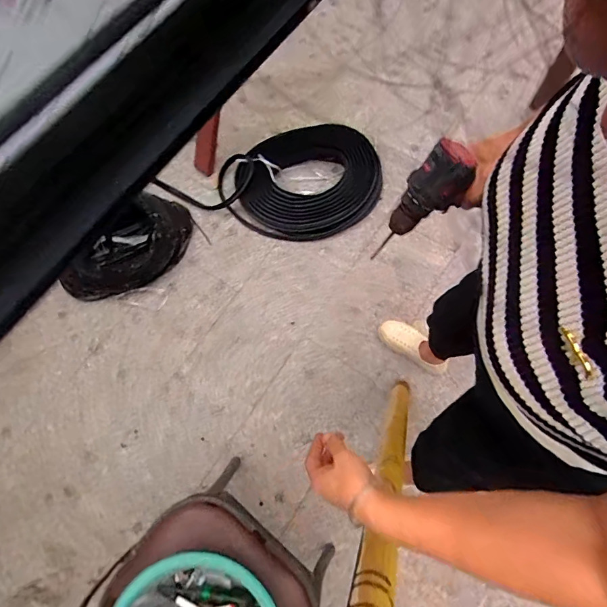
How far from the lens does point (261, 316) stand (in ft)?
4.600

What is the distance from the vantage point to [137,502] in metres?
1.216

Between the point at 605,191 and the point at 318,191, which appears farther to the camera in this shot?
the point at 318,191

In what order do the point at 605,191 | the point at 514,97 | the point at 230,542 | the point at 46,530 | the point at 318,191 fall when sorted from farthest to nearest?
1. the point at 514,97
2. the point at 318,191
3. the point at 46,530
4. the point at 230,542
5. the point at 605,191

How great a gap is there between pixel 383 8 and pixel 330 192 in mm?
1116

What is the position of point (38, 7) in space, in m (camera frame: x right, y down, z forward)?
(-0.116, -0.129, 0.171)

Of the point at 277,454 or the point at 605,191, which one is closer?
the point at 605,191

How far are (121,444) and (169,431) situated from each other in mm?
163

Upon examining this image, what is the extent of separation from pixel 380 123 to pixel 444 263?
712 mm

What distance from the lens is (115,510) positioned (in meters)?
1.210

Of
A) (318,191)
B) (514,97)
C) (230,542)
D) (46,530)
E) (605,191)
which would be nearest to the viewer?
(605,191)

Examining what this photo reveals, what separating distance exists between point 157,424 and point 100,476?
0.758ft

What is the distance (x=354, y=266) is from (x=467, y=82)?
1144 mm

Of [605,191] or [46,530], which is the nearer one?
[605,191]

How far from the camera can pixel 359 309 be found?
1.411 m

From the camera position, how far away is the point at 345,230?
1.501 metres

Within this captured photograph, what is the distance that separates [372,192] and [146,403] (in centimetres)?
113.5

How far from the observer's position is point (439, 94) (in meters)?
1.828

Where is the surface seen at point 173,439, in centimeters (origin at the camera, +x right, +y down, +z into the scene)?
(-42.2, 44.2, 127.1)

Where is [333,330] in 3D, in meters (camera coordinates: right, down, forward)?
(0.106, 0.096, 1.382)

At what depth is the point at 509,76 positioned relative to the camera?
1.845 metres

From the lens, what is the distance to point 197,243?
1495 millimetres

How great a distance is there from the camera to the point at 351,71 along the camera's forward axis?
180.4 cm
